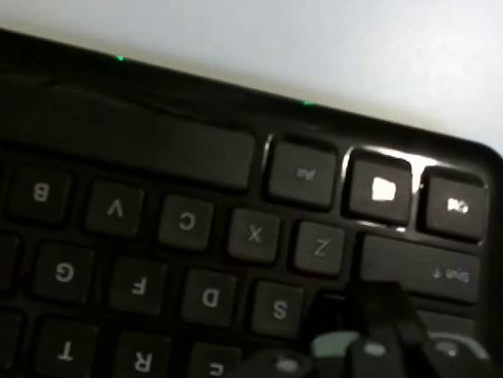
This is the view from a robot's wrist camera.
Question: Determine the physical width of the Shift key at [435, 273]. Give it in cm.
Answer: 1.4 centimetres

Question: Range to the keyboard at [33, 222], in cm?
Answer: 16.2 centimetres

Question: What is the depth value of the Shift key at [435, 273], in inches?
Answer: 7.1 inches

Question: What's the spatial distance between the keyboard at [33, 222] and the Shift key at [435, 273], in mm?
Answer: 112 millimetres

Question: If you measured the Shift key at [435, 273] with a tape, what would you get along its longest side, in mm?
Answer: 37 millimetres

